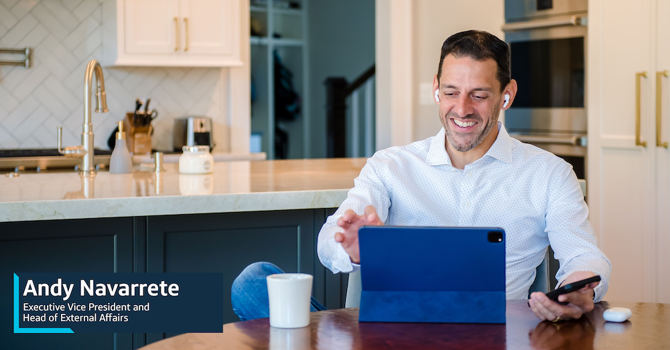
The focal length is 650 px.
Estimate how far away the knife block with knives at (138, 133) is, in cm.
409.8
